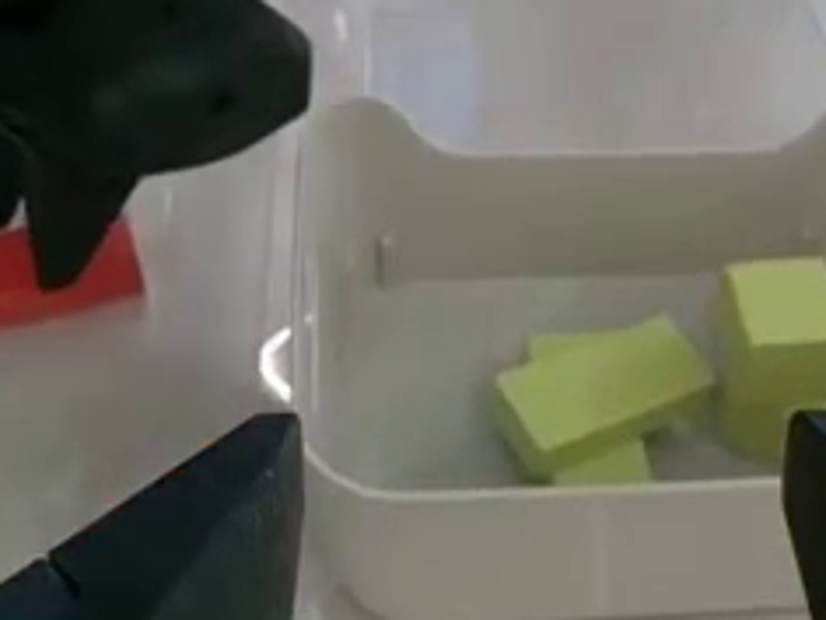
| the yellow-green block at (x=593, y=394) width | 1.3 in |
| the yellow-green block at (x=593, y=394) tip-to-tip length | 2.5 in |
